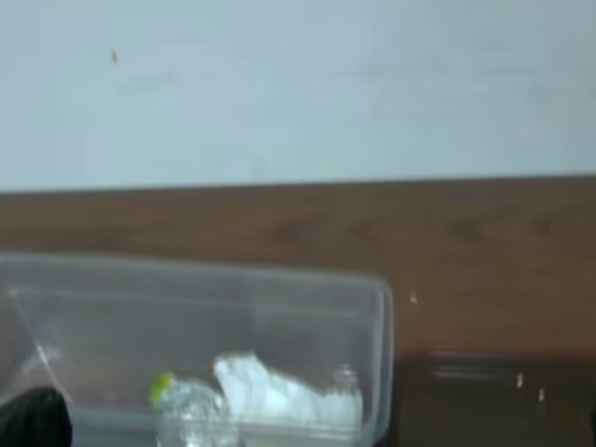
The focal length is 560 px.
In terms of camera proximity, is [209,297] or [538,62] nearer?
[209,297]

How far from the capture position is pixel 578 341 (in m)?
0.472

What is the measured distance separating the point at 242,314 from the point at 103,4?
358mm

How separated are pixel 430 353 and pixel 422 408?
0.171 ft

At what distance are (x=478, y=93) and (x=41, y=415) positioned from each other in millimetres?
613

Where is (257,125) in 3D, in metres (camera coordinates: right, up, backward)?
(-0.046, 0.114, -0.651)

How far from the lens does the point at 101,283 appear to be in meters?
0.445

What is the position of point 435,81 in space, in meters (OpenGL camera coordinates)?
(0.155, 0.160, -0.614)

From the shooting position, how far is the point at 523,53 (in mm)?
592

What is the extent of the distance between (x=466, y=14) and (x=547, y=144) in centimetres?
19.7

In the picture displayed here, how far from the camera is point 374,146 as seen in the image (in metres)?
0.663

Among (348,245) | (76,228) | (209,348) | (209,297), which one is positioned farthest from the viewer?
(76,228)

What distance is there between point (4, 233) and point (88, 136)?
0.466 ft

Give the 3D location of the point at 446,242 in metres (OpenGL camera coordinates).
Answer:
(0.159, -0.020, -0.587)

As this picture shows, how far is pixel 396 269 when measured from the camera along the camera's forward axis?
22.01 inches

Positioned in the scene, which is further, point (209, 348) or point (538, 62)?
point (538, 62)

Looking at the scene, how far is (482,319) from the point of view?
0.500 meters

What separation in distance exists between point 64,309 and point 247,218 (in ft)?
0.761

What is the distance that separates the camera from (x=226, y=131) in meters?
0.657

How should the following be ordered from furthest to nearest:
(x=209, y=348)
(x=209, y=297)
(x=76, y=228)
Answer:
(x=76, y=228) → (x=209, y=348) → (x=209, y=297)

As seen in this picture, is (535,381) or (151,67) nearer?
(535,381)

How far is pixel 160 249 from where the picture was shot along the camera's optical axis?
60.3 centimetres

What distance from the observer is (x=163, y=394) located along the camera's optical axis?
387mm
